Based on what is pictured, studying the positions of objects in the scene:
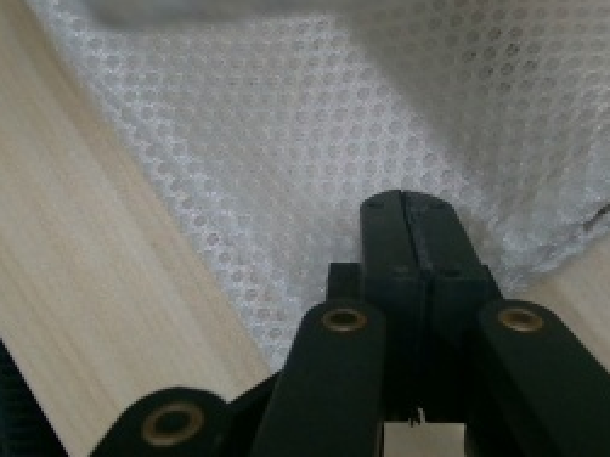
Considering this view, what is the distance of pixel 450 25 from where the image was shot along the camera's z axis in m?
0.099

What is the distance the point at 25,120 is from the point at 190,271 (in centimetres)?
6.0

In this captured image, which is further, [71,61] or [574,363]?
[71,61]

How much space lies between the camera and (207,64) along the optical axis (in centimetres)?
12.4

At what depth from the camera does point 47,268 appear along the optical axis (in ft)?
0.444

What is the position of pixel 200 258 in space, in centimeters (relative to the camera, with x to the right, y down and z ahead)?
(-2.4, 0.7, 12.5)

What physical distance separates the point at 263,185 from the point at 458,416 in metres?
0.064

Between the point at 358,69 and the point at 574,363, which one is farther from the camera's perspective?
the point at 358,69

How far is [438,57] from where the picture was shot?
111mm

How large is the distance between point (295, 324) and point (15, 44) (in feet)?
0.354

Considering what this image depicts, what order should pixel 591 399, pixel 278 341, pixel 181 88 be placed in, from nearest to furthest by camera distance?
1. pixel 591 399
2. pixel 278 341
3. pixel 181 88

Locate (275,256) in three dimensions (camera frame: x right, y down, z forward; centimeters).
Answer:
(-0.6, 0.6, 11.0)

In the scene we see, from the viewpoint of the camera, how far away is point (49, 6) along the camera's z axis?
0.448 ft

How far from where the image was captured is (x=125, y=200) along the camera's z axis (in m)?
0.132

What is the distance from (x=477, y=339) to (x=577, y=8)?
0.068m

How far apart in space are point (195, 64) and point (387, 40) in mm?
47

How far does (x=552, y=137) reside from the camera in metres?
0.104

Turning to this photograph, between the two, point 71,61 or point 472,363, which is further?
point 71,61

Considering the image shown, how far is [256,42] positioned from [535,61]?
0.062m

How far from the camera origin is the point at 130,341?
0.128 meters

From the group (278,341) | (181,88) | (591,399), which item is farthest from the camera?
(181,88)

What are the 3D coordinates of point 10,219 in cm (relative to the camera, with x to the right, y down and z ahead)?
(-7.3, -0.2, 13.9)

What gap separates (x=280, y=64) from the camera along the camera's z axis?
0.392 ft
